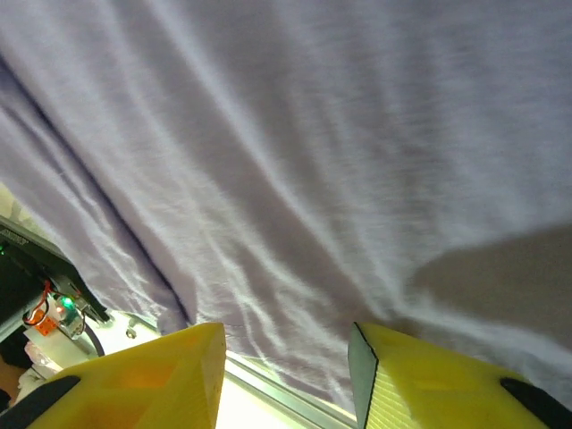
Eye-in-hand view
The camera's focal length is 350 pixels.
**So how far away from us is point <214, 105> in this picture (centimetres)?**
8.1 centimetres

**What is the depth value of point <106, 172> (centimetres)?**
13.5 centimetres

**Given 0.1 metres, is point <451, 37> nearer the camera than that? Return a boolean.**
True

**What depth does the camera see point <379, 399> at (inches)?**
2.7 inches

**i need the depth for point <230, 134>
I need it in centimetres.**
8.5 centimetres

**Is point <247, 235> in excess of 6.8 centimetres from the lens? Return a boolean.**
True

